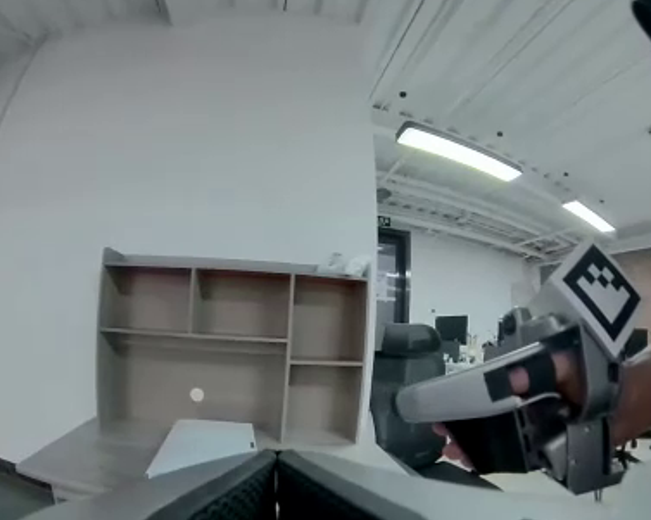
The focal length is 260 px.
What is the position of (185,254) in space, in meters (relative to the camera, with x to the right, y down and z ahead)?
(-0.503, -0.037, 0.874)

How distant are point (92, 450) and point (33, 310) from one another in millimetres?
712

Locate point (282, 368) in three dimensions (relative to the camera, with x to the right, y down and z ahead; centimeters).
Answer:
(-14.5, 38.3, 85.7)

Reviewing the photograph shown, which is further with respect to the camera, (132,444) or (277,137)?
(277,137)

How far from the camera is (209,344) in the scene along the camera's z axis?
0.812m

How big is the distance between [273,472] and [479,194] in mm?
3942

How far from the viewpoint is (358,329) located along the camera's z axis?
2.929 ft

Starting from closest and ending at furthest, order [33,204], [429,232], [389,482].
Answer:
[389,482], [33,204], [429,232]

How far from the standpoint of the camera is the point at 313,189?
3.491 ft

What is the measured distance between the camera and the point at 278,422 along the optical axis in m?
0.741

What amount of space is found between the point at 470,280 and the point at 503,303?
0.883m

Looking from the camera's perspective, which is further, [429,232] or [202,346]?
[429,232]

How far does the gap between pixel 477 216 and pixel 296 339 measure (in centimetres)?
401.0

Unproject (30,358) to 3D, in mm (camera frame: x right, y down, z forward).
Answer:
(-1196, 332, 593)

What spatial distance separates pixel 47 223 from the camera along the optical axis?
75.1 centimetres

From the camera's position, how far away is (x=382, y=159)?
2825 millimetres

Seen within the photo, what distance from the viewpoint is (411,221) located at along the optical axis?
3.977 metres

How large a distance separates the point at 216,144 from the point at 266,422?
112.1 cm

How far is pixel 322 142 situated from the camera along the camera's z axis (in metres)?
1.132

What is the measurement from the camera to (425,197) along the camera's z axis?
3.285 metres

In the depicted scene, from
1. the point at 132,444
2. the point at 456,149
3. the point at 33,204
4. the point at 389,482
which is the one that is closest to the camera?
the point at 389,482

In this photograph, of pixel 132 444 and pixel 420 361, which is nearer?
pixel 132 444

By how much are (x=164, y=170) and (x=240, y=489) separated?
45.59 inches
